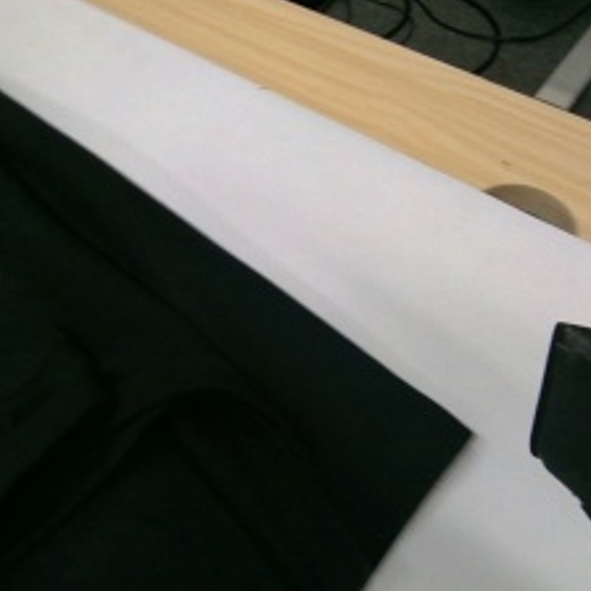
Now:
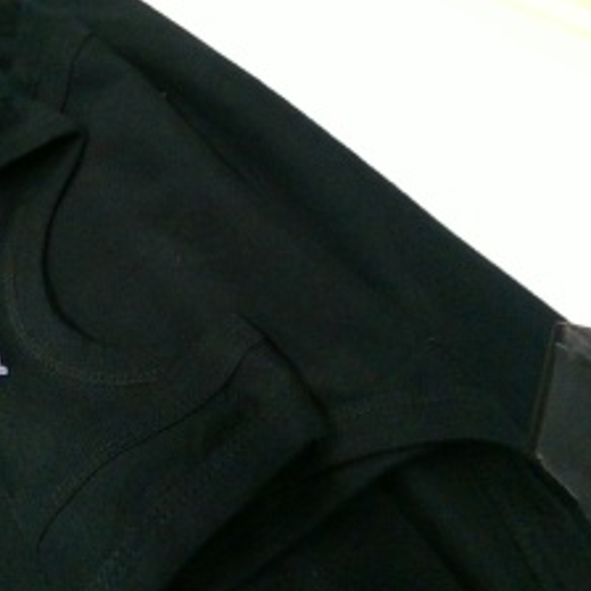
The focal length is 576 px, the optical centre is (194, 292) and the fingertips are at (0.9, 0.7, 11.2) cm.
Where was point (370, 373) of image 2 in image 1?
[143, 354]
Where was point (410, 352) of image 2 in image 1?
[171, 335]
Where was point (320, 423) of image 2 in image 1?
[101, 394]
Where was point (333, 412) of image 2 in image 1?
[117, 387]
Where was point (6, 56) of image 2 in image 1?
out of view
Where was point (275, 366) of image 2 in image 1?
[74, 358]
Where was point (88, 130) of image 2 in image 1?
out of view
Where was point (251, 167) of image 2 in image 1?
[64, 208]
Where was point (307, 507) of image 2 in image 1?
[100, 460]
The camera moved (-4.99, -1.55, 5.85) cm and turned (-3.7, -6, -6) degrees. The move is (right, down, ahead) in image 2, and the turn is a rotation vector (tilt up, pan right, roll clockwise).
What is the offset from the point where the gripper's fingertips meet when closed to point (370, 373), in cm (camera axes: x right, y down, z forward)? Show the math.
In image 1: (143, 354)
Lens distortion: small
Corrected for the turn = (143, 354) rotated by (3.7, 6, 6) degrees = (199, 314)
Shift in x = 199 - 370 = -171 px
Pixels from centre = 199 - 194 = 5 px
Depth = (focal length * move right - pixels from centre * move ahead) / shift = (576 * (-4.99) - 5 * 5.85) / (-171) = (-2874.24 - 29.25) / (-171) = -2903.49 / (-171) = 17.0 cm
Right of the camera = (x - centre x) * depth / focal length = (370 - 194) * 17.0 / 576 = 5.2 cm
Down from the camera = (y - centre y) * depth / focal length = (373 - 292) * 17.0 / 576 = 2.4 cm
Offset = (right, down, depth) - fingertips = (5.2, 2.4, 17.0) - (0.9, 0.7, 11.2) = (4.3, 1.7, 5.8) cm
Is that point where the fingertips would close? no
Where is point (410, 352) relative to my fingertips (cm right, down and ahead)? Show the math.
In image 1: (171, 335)
Lens distortion: small
Corrected for the turn = (171, 335) rotated by (3.7, 6, 6) degrees = (229, 298)
Shift in x = 229 - 410 = -181 px
Pixels from centre = 229 - 194 = 35 px
Depth = (focal length * move right - pixels from centre * move ahead) / shift = (576 * (-4.99) - 35 * 5.85) / (-181) = (-2874.24 - 204.75) / (-181) = -3078.99 / (-181) = 17.0 cm
Right of the camera = (x - centre x) * depth / focal length = (410 - 194) * 17.0 / 576 = 6.4 cm
Down from the camera = (y - centre y) * depth / focal length = (352 - 292) * 17.0 / 576 = 1.8 cm
Offset = (right, down, depth) - fingertips = (6.4, 1.8, 17.0) - (0.9, 0.7, 11.2) = (5.5, 1.1, 5.8) cm
Is that point where the fingertips would close? no
